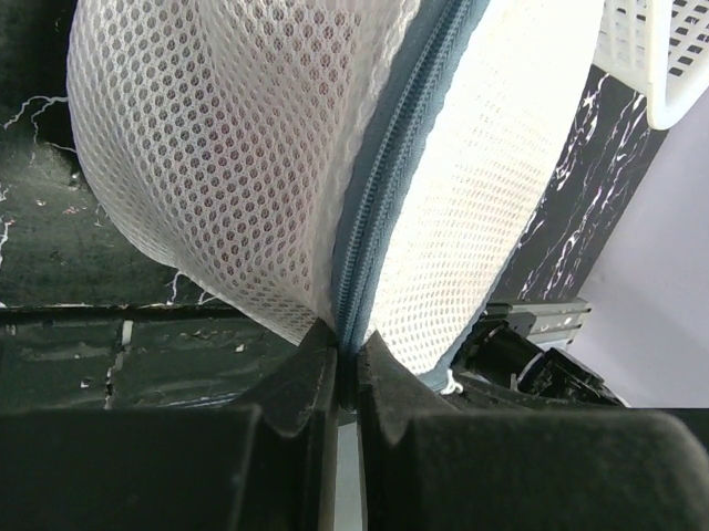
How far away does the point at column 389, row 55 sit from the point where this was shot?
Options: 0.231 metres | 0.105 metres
0.105 metres
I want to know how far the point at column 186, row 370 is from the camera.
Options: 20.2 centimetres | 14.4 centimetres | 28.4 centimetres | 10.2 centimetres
28.4 centimetres
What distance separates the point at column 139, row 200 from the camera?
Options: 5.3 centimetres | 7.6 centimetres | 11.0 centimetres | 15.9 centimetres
15.9 centimetres
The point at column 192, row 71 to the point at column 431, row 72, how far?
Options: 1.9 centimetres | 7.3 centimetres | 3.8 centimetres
7.3 centimetres
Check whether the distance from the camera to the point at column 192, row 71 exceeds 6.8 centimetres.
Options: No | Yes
Yes
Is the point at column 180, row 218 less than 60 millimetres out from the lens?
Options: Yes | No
No
